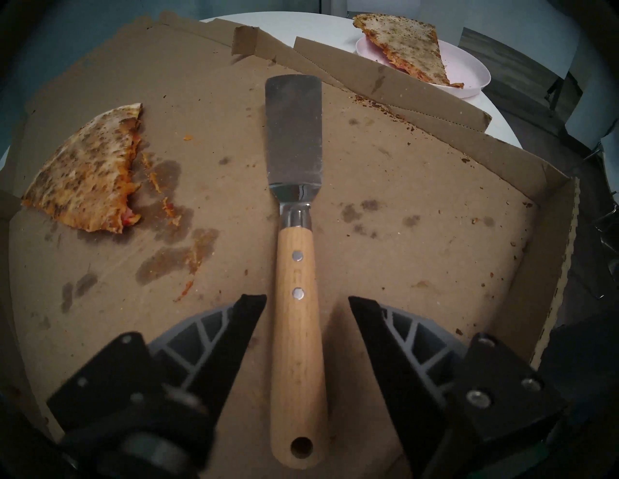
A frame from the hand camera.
[INFO] the surface at [198, 185] depth estimate: 7.0 inches
[INFO] the surface at [435, 39] distance from viewpoint: 11.1 inches
[INFO] the surface at [229, 359] vs the surface at [516, 116] closest: the surface at [229, 359]
